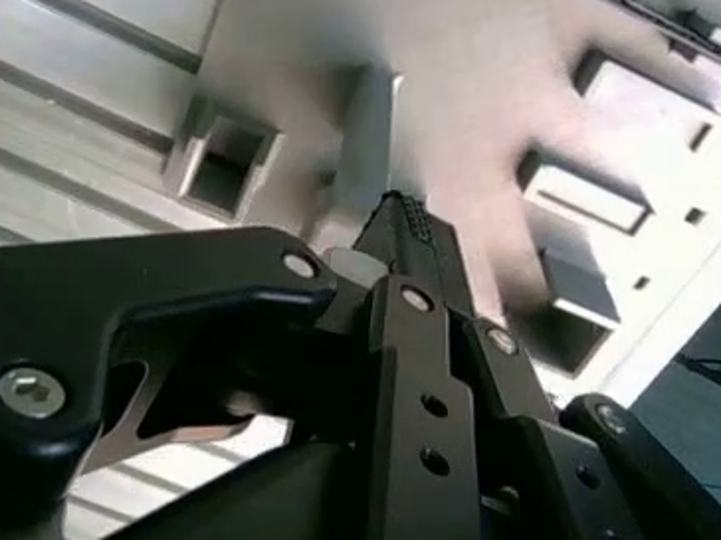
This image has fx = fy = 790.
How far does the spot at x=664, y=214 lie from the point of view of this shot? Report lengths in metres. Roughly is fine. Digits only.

0.35

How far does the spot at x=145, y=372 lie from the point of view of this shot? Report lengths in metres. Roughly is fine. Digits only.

0.10

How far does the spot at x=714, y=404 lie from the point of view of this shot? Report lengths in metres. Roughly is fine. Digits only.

1.44

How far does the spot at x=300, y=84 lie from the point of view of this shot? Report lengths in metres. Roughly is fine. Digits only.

0.33

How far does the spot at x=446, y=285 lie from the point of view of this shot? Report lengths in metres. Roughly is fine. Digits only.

0.14

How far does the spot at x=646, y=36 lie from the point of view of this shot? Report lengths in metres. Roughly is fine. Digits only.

0.31

